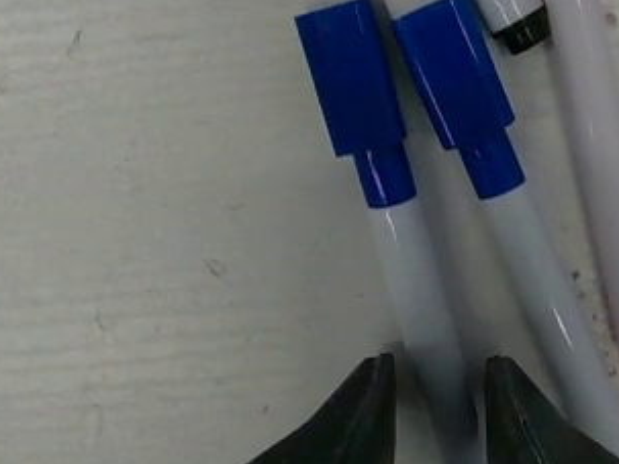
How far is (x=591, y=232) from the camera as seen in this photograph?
14.0 centimetres

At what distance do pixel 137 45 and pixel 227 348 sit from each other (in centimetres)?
5.7

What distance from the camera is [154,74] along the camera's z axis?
14.5 centimetres

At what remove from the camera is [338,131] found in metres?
0.130

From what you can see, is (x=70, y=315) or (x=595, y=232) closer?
(x=595, y=232)

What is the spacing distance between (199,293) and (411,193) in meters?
0.045

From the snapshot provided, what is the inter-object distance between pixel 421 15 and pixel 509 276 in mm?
50

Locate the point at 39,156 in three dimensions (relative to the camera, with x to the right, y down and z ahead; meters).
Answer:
(-0.047, -0.013, 0.151)

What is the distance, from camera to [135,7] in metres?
0.142

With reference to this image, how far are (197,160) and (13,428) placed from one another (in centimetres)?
6.6

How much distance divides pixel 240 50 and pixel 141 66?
1.7 centimetres

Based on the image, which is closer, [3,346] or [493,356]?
[493,356]

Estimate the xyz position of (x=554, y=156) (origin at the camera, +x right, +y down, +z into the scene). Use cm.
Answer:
(4.3, -1.3, 13.7)

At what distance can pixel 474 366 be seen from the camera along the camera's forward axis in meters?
0.150

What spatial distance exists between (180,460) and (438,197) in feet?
0.239

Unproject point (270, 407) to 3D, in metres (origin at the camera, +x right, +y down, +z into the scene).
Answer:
(-0.007, 0.034, 0.158)

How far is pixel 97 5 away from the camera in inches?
5.63

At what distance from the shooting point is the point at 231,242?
0.493 feet

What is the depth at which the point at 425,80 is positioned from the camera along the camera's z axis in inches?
4.99

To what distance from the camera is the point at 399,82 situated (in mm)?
138
